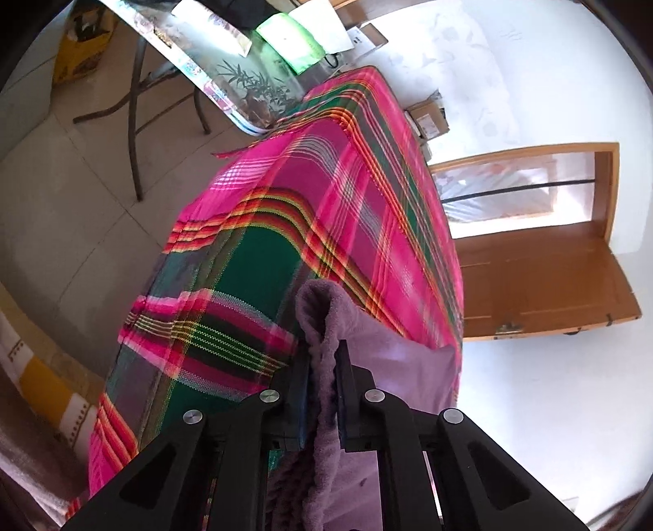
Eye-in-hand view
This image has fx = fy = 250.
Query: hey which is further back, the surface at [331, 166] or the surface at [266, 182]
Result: the surface at [331, 166]
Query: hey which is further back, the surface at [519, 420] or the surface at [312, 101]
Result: the surface at [519, 420]
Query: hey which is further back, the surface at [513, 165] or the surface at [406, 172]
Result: the surface at [513, 165]
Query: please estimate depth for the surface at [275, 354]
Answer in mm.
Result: 113 mm
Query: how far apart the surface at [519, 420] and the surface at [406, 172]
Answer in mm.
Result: 1605 mm
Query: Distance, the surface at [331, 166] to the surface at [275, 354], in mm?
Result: 130 mm
